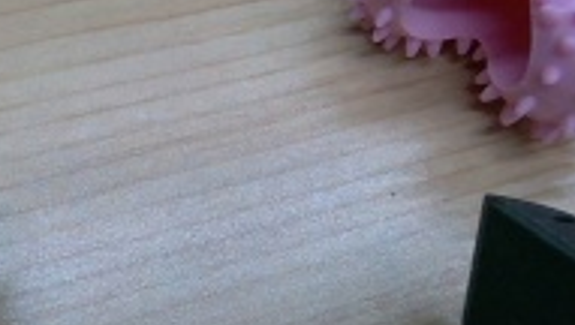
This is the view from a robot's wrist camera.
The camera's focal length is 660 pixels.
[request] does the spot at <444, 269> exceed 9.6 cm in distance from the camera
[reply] Yes.
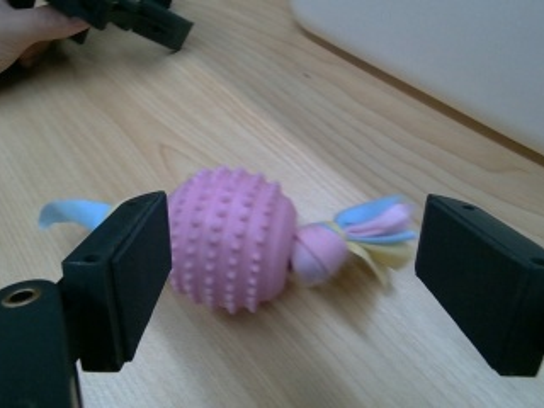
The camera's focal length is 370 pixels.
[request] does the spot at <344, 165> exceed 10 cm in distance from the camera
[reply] Yes.
